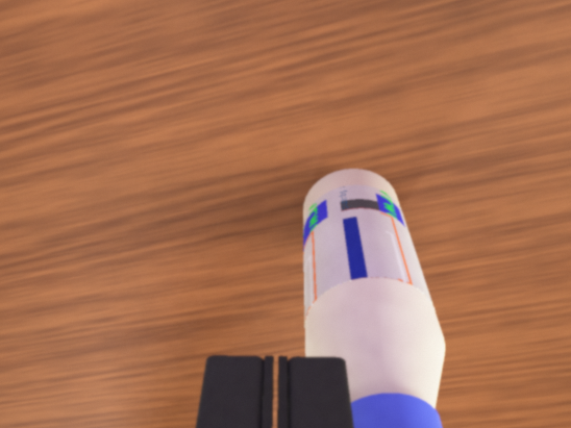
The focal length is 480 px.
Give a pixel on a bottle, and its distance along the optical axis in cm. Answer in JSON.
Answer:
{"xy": [373, 315], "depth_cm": 14.5}

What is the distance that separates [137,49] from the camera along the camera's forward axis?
19.2 cm

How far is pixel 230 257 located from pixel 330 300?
0.341 ft

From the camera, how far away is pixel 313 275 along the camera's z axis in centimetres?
17.5

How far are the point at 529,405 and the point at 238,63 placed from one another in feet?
0.927

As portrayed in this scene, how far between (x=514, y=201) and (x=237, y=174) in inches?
5.17

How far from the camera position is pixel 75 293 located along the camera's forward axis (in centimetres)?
26.7

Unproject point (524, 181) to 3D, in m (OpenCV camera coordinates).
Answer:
(0.110, -0.015, 0.221)

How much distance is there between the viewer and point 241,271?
255 mm

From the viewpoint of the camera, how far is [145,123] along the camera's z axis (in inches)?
8.25

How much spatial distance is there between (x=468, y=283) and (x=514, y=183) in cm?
6.2

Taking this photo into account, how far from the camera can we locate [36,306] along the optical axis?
273 mm

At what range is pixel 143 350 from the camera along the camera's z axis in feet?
0.958

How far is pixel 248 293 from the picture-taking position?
10.39 inches

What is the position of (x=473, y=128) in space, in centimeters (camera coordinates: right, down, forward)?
(8.1, -3.7, 20.8)
